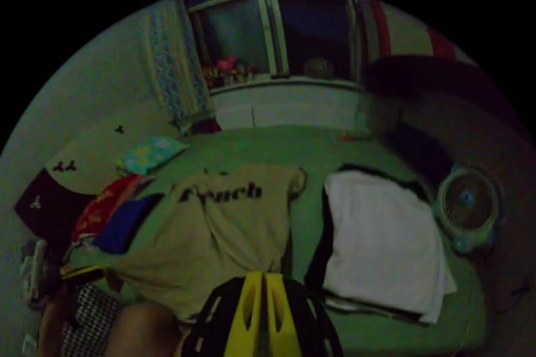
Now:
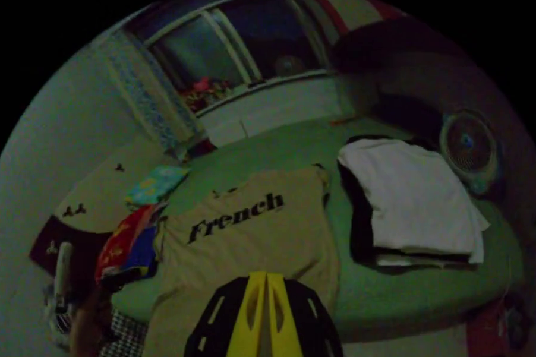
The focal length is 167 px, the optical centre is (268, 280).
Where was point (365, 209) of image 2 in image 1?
[328, 248]
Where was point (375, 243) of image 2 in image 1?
[325, 286]
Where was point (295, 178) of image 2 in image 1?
[280, 188]
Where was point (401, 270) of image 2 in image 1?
[347, 312]
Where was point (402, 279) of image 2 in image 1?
[347, 319]
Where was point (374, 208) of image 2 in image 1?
[334, 251]
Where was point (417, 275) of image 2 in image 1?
[363, 318]
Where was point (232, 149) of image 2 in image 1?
[234, 136]
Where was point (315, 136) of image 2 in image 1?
[318, 146]
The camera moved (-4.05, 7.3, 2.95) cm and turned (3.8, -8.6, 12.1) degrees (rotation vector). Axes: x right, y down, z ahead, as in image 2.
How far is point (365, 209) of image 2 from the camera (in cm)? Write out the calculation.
Match in image 1: (328, 248)
Lens distortion: too large to triangulate
Estimated depth ≈ 32.2 cm
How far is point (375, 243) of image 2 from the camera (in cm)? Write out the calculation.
Match in image 1: (325, 286)
Lens distortion: too large to triangulate
Estimated depth ≈ 27.7 cm
